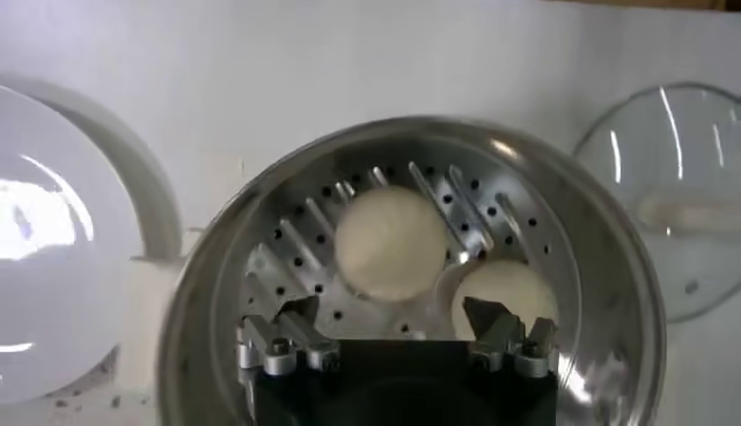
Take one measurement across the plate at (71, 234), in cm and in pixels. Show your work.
Actual size ≈ 27.0 cm
Opposite edges: (71, 124), (71, 381)
Size in pixels = 381 - 124 = 257 px
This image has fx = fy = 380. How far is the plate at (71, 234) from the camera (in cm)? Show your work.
Distance from the camera = focal length × actual size / size in pixels = 380 × 27.0 / 257 = 39.9 cm
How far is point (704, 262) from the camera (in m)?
0.466
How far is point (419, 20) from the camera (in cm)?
39.8
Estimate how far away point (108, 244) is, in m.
0.389
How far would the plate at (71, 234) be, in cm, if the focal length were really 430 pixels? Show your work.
Distance from the camera = focal length × actual size / size in pixels = 430 × 27.0 / 257 = 45.2 cm
